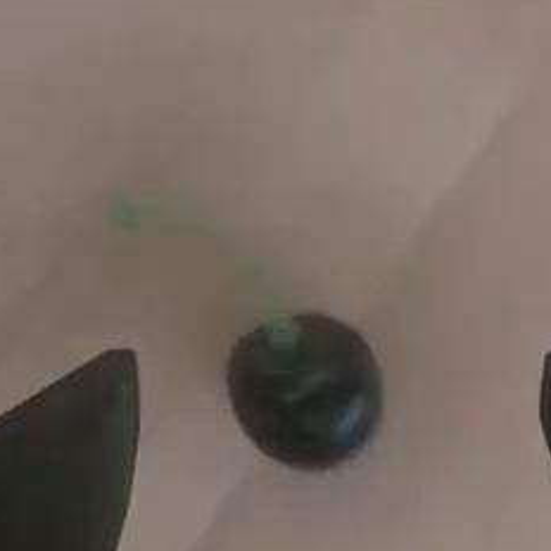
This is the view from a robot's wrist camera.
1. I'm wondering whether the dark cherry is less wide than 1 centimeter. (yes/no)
no
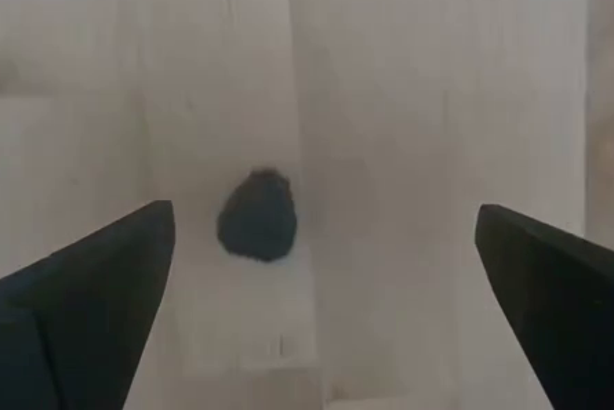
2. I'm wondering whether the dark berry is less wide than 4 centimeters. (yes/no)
yes
